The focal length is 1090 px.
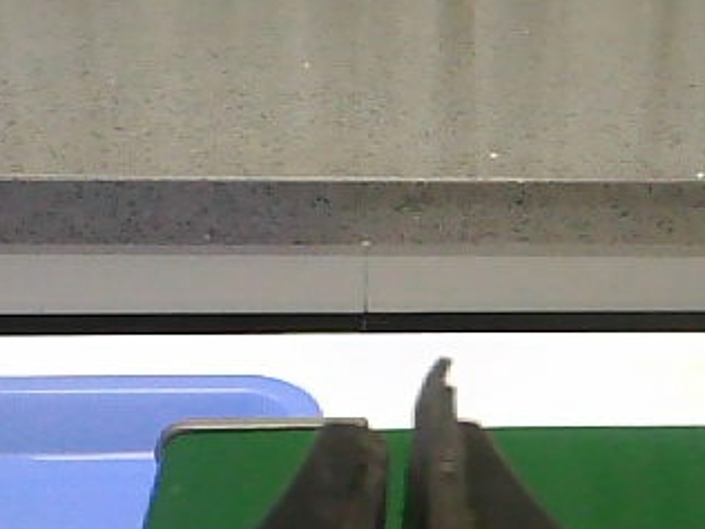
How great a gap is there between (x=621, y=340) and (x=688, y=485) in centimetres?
22.3

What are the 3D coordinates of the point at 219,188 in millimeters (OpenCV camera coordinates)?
(-69, -39, 571)

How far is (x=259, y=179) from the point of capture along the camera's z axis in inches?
22.39

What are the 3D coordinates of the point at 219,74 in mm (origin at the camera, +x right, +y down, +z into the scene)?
(-86, -124, 716)

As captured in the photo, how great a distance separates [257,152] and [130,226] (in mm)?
78

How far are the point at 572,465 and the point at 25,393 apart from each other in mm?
254

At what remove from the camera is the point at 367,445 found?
9.9 cm

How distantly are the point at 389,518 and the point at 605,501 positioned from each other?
0.22 m

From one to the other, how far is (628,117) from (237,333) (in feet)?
0.87

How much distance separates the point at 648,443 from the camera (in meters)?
0.41

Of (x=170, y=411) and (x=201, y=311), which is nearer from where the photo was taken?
(x=170, y=411)

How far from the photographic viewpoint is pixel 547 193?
1.874 ft

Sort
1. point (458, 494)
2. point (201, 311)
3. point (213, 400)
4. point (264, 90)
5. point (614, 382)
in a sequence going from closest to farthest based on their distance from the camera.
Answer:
point (458, 494) → point (213, 400) → point (614, 382) → point (201, 311) → point (264, 90)

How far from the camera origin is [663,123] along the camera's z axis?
0.64 m

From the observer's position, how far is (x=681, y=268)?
1.950ft

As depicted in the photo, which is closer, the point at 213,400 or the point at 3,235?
the point at 213,400

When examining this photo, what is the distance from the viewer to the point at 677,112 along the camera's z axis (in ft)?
2.16

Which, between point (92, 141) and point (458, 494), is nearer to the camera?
point (458, 494)

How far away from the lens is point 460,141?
617 mm

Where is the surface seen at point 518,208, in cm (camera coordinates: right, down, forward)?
(8.8, -3.0, 57.6)

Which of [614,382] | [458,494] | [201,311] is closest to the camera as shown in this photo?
[458,494]

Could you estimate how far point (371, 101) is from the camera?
675mm
